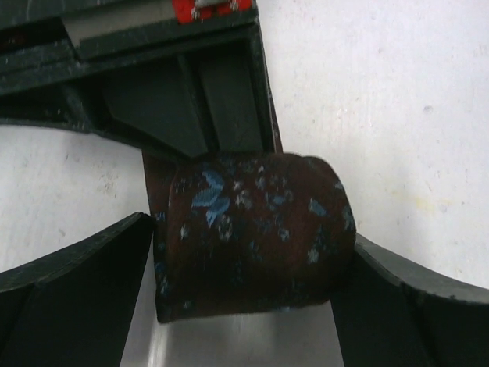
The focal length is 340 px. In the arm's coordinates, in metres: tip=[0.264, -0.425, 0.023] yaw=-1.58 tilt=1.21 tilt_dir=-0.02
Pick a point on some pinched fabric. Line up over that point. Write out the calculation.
Pinched fabric: pixel (255, 240)
Where the gripper would land: (233, 222)
Offset right in the picture ≈ 0.008 m
Offset up in the picture ≈ -0.015 m
Picture right, in the arm's axes = (cos(yaw), sin(yaw)) = (cos(-1.58), sin(-1.58)) = (-0.009, -1.000)
Picture up, in the arm's axes = (-sin(yaw), cos(yaw)) = (1.000, -0.009)
Move = offset right × picture right + offset up × picture up = 0.008 × (-0.009, -1.000) + (-0.015) × (1.000, -0.009) = (-0.015, -0.008) m
New position = tip + move = (0.264, -0.425) + (-0.015, -0.008) = (0.249, -0.433) m
Length of the move = √((-0.015)² + (-0.008)²) = 0.017 m
Lined up before moving (within 0.02 m)? 0.017 < 0.02, so yes
